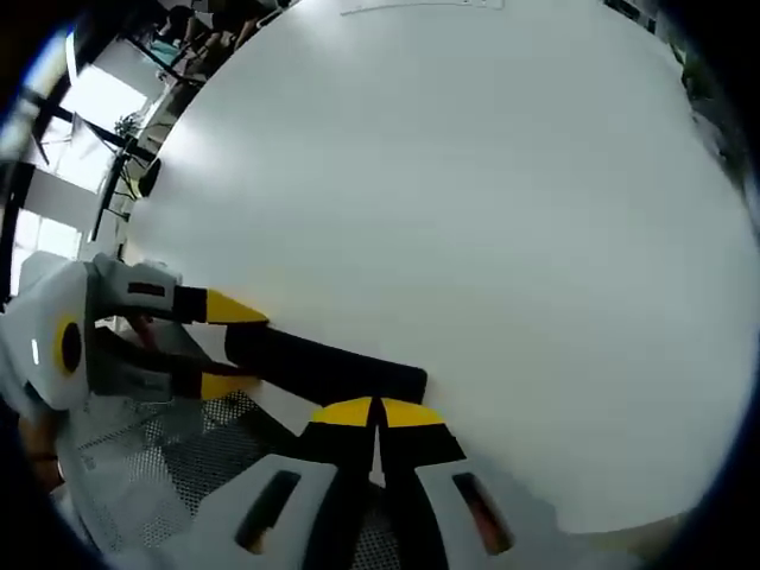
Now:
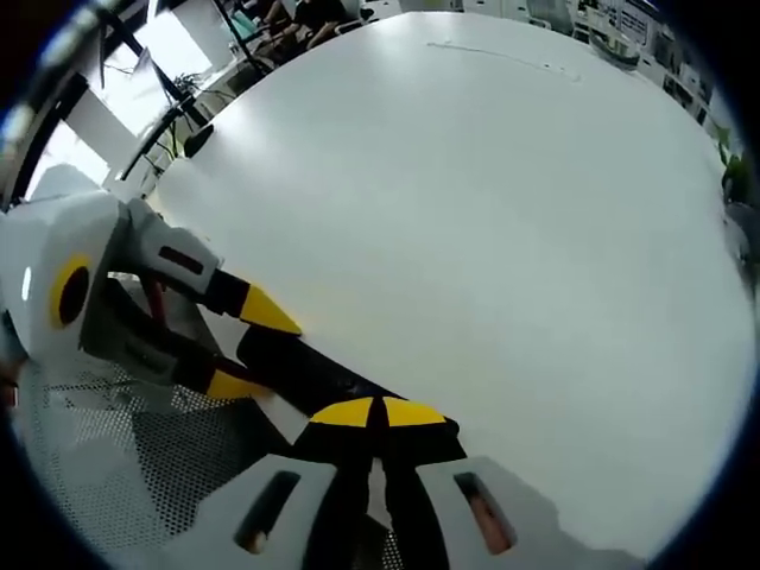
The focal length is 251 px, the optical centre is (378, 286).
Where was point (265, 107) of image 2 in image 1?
[204, 121]
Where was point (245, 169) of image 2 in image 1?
[197, 186]
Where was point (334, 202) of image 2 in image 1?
[277, 190]
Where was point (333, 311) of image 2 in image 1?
[296, 291]
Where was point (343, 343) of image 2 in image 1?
[312, 318]
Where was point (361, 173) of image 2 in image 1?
[297, 155]
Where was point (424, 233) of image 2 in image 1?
[363, 192]
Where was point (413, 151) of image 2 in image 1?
[342, 118]
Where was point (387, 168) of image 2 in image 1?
[320, 142]
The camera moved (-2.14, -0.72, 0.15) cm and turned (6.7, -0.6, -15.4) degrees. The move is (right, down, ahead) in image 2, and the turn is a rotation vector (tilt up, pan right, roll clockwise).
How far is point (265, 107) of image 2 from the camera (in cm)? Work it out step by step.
Match in image 1: (204, 121)
Lens distortion: too large to triangulate
Estimated depth ~ 33.0 cm
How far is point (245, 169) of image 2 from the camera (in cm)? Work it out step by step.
Match in image 1: (197, 186)
Lens distortion: too large to triangulate
Estimated depth ~ 24.1 cm
